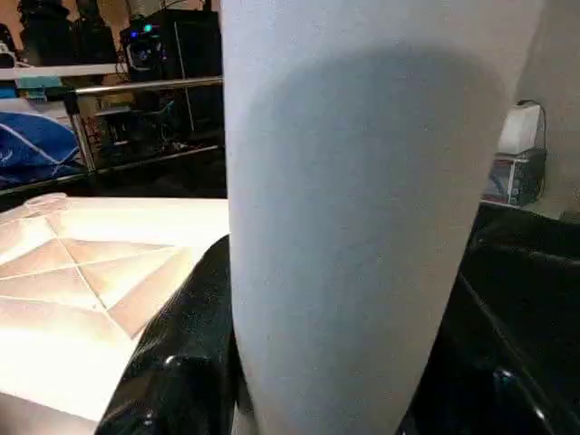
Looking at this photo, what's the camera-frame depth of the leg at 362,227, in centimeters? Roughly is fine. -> 5
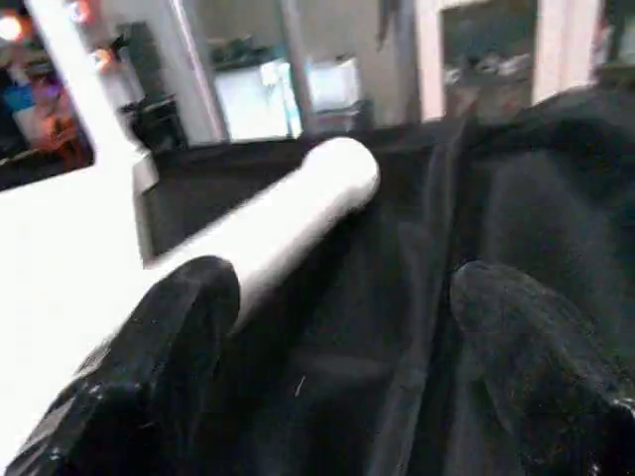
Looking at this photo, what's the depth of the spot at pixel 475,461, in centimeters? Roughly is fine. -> 14
